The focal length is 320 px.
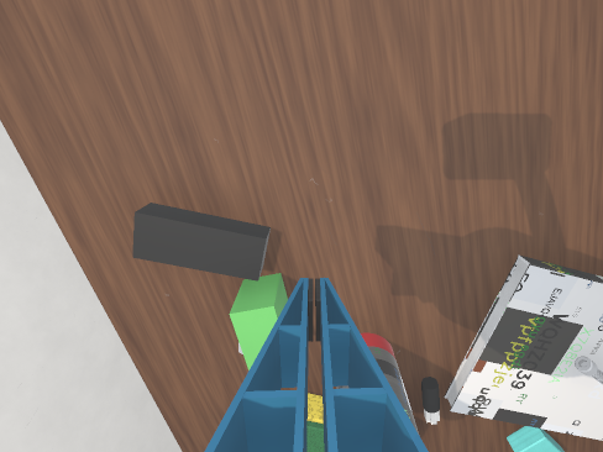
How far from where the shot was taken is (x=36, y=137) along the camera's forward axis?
8.37 inches

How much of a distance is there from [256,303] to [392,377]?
0.356 feet

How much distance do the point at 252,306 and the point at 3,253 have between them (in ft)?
1.729

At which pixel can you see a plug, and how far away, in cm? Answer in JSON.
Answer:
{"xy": [430, 399], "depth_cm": 26.4}

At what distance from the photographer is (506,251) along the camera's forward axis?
0.226 metres

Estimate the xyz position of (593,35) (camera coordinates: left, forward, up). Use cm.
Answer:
(-17.6, 17.2, 11.5)

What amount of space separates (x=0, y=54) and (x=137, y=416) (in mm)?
749

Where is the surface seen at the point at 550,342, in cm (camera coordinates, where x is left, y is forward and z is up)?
(-19.6, 23.7, -9.2)

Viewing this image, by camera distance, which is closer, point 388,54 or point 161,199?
point 388,54

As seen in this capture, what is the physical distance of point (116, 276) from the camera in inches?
9.77

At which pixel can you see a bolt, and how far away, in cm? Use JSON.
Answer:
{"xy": [591, 369], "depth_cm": 23.0}

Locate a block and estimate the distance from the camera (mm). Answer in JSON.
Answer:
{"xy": [199, 241], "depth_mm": 211}

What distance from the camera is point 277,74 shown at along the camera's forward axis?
19.0 centimetres

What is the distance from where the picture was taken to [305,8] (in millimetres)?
176

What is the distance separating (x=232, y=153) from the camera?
210 millimetres

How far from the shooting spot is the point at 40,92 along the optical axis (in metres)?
0.202

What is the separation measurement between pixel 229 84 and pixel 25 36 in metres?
0.118

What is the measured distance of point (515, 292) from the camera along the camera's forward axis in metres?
0.222
